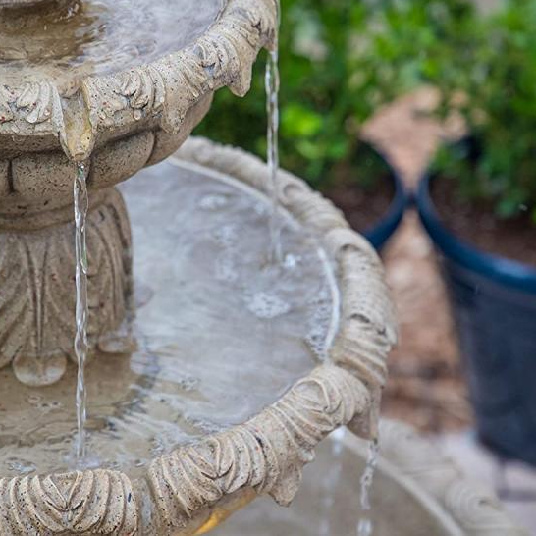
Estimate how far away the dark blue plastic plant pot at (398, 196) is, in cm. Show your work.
Opposite edges: (376, 145), (380, 252)
Actual size ≈ 28.2 cm
Apparent size = √((380 - 376)² + (252 - 145)²) = 107 px
Focal length ≈ 1330 px
Depth = focal length × actual size / apparent size = 1330 × 28.2 / 107 = 350.5 cm
